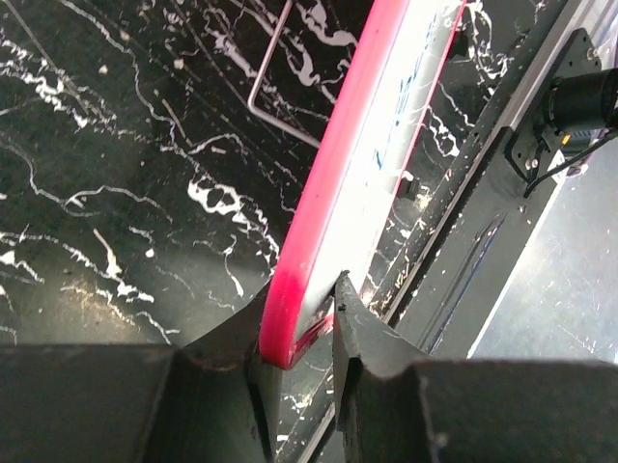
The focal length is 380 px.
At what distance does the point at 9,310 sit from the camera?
0.238 m

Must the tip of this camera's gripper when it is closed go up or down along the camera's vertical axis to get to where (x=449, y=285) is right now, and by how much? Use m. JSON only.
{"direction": "down", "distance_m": 0.036}

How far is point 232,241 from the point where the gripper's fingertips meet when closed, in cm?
16.1

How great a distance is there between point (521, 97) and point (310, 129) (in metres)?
0.283

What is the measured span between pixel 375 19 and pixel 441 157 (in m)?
0.334

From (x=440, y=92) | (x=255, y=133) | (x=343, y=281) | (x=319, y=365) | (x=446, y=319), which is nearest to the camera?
(x=343, y=281)

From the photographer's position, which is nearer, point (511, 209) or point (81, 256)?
point (81, 256)

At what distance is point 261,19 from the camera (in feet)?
0.939

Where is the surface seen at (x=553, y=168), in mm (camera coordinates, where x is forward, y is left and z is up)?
(463, -302, 83)

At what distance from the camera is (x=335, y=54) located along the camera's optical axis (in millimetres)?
318

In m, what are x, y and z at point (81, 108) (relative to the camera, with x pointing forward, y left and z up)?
(0.241, 0.148, 0.082)

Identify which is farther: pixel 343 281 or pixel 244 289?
pixel 244 289

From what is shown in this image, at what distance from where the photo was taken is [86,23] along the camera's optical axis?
237 millimetres

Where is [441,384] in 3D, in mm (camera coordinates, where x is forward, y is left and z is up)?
(33, -12, -13)

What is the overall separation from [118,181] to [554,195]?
0.501m

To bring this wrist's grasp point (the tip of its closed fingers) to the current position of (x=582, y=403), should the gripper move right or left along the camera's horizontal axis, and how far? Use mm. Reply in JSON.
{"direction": "right", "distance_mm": 25}

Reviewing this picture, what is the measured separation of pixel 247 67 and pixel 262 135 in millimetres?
52

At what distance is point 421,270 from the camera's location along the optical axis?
0.400 meters

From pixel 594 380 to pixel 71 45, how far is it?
299 millimetres

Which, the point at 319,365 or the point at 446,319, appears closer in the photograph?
the point at 319,365

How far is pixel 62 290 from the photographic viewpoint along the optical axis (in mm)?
250

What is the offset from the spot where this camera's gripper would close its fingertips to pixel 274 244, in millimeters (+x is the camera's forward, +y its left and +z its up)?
(166, 28, 11)

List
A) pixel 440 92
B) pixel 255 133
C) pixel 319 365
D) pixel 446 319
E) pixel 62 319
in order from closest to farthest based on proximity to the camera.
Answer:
pixel 62 319, pixel 255 133, pixel 319 365, pixel 440 92, pixel 446 319

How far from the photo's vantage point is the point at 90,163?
0.248 meters

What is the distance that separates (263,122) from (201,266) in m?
0.123

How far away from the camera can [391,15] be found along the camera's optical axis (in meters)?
0.077

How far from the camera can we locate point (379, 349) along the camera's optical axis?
0.078m
